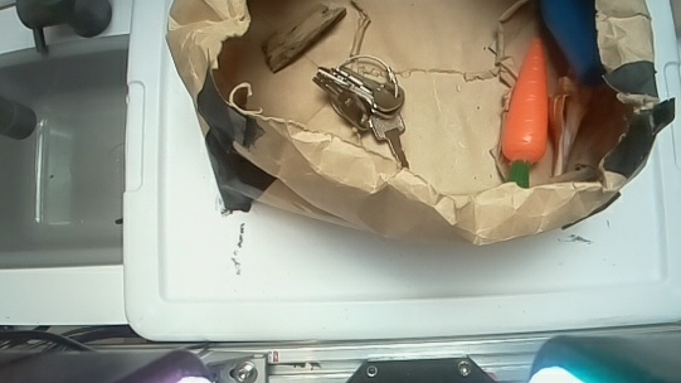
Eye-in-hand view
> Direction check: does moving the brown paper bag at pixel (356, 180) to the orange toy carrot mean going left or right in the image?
right
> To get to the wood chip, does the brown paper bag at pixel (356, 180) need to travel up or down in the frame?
up
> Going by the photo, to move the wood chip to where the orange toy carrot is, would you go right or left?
right
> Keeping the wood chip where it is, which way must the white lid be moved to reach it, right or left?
left
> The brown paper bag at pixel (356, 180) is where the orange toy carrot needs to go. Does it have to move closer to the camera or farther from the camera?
closer
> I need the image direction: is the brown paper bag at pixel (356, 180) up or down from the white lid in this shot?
up
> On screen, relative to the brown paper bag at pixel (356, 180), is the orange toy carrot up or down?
up
